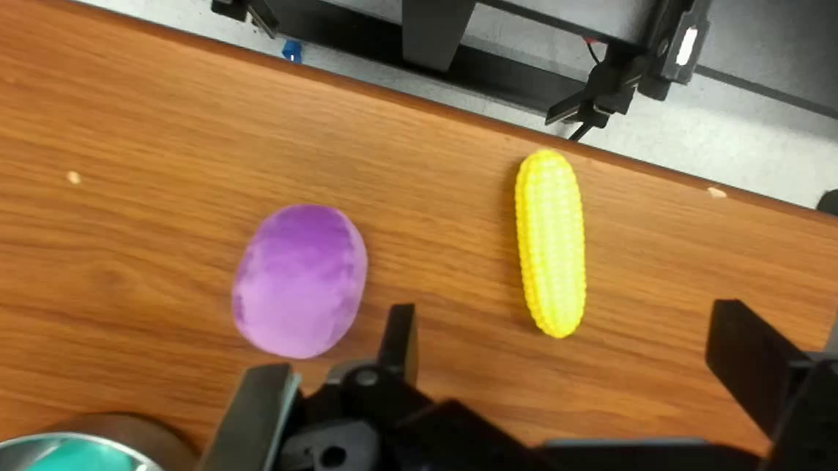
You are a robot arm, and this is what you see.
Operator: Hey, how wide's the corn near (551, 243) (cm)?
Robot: 3.5 cm, roughly.
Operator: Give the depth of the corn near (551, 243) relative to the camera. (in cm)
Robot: Its depth is about 27.0 cm.
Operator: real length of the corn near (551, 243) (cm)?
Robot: Approximately 9.9 cm.
